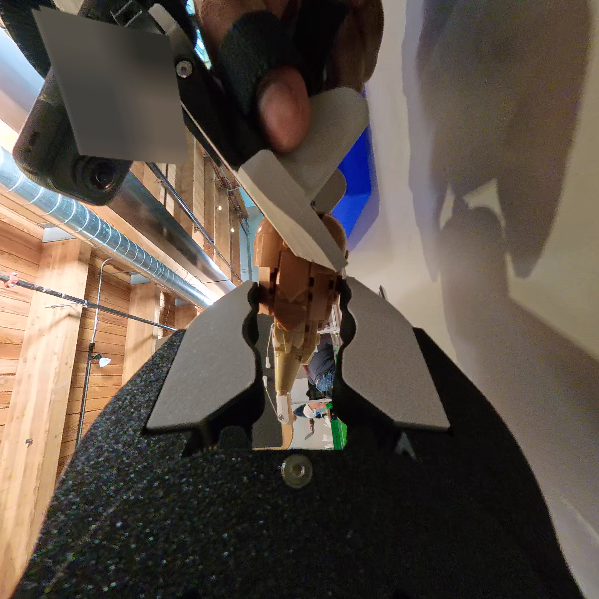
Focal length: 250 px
Q1. So how far away from us is the surface at 129,181 in this picture (millimeters)?
A1. about 2500 millimeters

Q2. Camera distance of the surface at 23,111 (millimeters)?
A2. about 1719 millimeters

Q3. I need to know: is the surface at 285,135 nearer the camera than the surface at 11,515 is?
A3. yes

Q4. What distance separates the surface at 536,469 from the camera (millimeters)?
A4. about 101 millimeters

Q5. Could you check which is nearer to the camera, the surface at 558,517 or the surface at 396,463?
A5. the surface at 396,463

